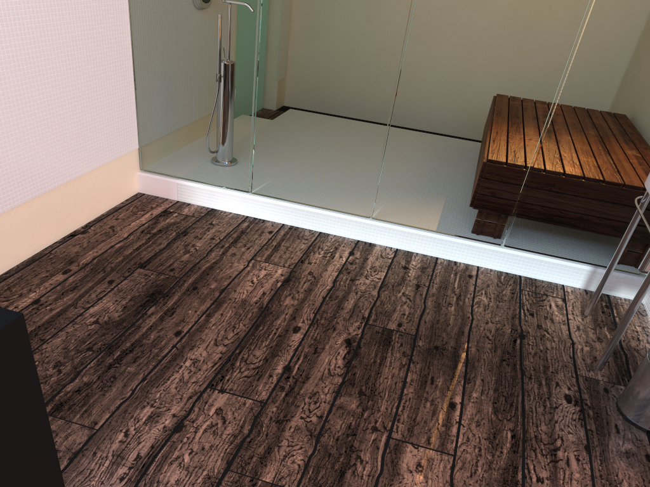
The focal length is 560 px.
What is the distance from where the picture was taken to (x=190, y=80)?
284 cm

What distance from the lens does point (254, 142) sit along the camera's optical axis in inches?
115

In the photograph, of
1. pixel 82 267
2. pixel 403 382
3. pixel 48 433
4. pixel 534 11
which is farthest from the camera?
pixel 82 267

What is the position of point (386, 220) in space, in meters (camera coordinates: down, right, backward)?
(-0.24, 0.32, -2.94)

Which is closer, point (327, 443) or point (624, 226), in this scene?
point (327, 443)

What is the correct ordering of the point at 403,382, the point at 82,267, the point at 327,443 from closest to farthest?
the point at 327,443 → the point at 403,382 → the point at 82,267

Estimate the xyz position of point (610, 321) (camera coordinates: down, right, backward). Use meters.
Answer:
(0.25, 1.31, -2.57)

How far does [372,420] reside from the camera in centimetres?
188

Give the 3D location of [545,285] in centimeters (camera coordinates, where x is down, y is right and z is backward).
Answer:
(10, 110, -280)

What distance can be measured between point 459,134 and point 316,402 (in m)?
1.43

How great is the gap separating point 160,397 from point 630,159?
2.16 m

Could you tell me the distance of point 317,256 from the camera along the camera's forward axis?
2808 mm

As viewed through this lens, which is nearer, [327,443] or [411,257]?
[327,443]

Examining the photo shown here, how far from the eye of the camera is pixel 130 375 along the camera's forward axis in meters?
1.94

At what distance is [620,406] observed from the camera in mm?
2044

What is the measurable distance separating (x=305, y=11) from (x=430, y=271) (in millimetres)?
1350

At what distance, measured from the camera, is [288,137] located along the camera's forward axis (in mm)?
2848

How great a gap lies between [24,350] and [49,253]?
1.81 meters

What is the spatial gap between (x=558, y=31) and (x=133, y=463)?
225cm

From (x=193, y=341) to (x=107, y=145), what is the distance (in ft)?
4.26

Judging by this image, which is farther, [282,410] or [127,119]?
[127,119]

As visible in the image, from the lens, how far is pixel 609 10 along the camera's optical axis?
2211 millimetres

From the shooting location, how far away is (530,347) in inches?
91.7
